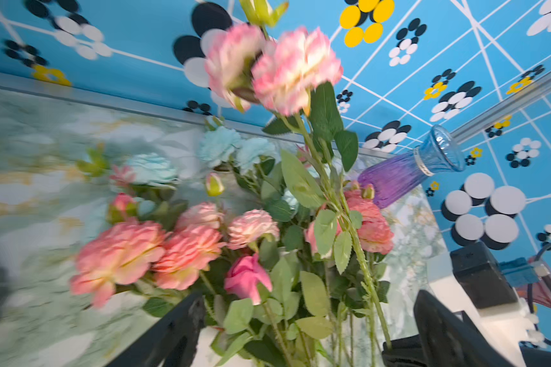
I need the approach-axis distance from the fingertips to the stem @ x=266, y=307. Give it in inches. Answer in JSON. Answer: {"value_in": 4.2}
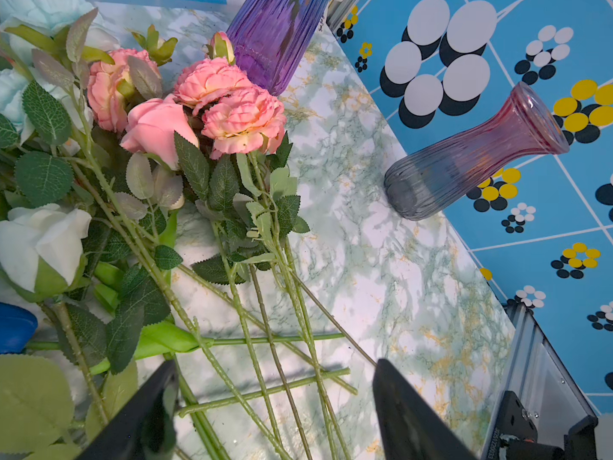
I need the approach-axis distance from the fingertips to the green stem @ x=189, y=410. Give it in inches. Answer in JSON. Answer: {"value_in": 3.0}
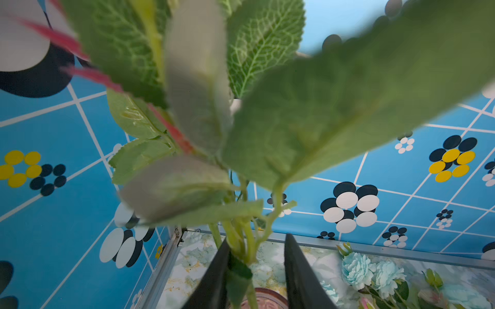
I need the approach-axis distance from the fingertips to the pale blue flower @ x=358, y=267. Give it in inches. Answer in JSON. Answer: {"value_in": 6.5}
